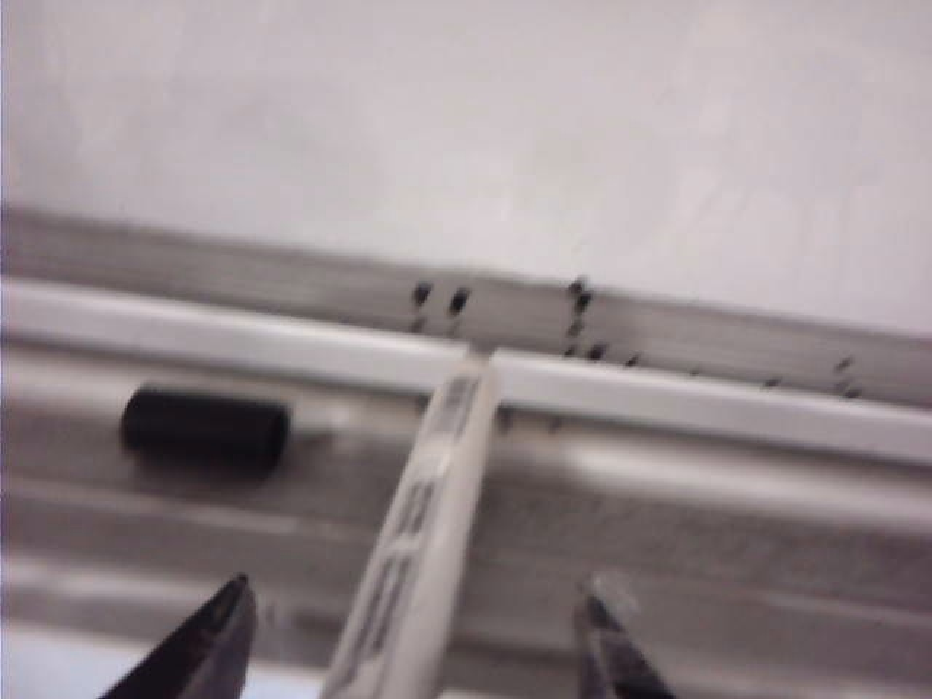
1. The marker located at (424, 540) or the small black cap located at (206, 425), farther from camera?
The small black cap
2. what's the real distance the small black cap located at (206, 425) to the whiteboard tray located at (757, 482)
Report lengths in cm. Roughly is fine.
~13 centimetres
